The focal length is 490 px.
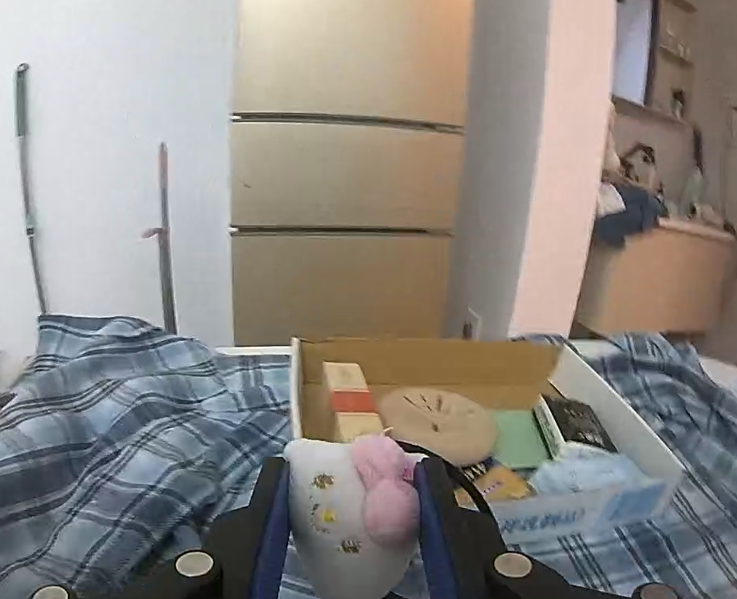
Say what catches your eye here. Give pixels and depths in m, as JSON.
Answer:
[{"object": "cloth", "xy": [73, 468], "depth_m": 0.237}, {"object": "small white toy", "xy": [342, 524], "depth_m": 0.105}, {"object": "dark pack", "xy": [580, 424], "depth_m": 0.319}, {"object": "yellow carton", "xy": [348, 401], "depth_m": 0.271}, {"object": "round tan disc", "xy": [437, 420], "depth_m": 0.295}, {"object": "tall gold fridge", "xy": [353, 69], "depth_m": 0.981}]

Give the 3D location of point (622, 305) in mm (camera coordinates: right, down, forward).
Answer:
(847, 5, 1485)

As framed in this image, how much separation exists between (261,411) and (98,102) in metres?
1.39

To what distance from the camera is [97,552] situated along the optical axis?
181 millimetres

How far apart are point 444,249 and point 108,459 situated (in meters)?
1.01

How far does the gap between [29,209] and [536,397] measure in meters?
1.59

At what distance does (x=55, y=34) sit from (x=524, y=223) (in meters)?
1.56

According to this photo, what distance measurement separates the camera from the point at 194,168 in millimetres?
1441

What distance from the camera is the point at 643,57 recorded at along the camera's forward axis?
1680 millimetres

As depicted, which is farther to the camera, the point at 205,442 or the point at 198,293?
the point at 198,293

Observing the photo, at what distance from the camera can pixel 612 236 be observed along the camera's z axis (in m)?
1.37

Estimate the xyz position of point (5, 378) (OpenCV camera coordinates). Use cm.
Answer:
(-32.3, 6.3, 34.5)

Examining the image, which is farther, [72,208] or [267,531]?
[72,208]

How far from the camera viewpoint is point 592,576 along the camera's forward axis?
221 mm

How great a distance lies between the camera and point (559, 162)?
125.9 cm

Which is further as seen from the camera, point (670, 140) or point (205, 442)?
point (670, 140)

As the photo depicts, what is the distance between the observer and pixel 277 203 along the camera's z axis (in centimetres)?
104.5

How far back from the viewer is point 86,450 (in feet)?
0.83
